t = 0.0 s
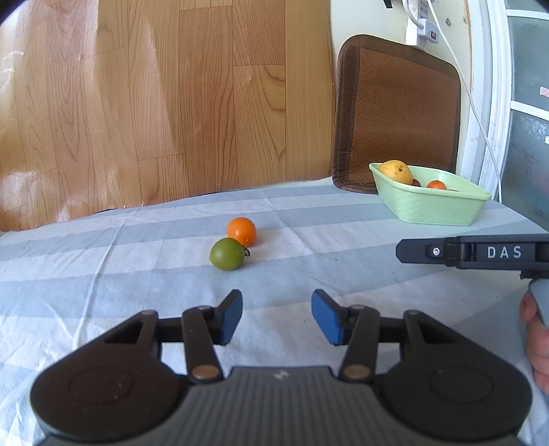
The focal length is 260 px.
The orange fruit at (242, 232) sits 10.0 inches from the camera.
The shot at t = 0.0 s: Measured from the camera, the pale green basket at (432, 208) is 11.6 inches away.
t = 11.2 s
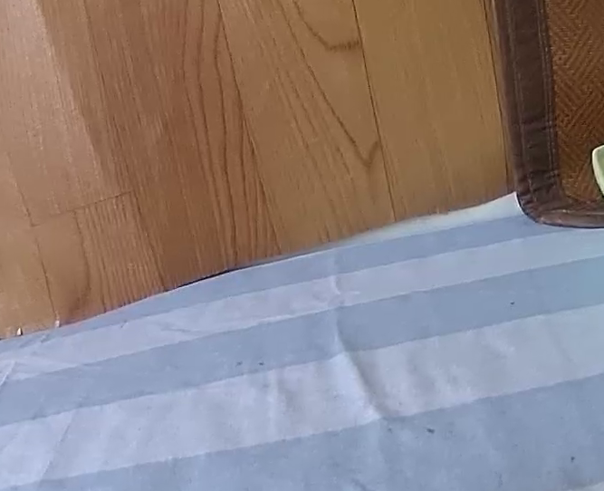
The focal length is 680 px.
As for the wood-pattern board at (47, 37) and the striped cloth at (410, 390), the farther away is the wood-pattern board.
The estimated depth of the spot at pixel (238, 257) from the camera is 20.0 inches.
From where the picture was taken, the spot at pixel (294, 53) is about 18.3 inches away.
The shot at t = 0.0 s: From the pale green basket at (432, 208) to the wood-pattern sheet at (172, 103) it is 16.7 inches.
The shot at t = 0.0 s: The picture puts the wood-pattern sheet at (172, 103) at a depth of 13.9 inches.
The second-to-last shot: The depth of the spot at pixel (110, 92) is 12.2 inches.
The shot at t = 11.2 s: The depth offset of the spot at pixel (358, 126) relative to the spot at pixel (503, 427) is 9.6 inches.
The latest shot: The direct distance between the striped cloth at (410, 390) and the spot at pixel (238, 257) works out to 10.0 inches.
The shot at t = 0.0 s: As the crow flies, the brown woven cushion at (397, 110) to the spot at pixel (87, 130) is 23.7 inches.
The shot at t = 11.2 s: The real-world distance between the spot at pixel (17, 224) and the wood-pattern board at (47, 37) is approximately 5.6 inches.
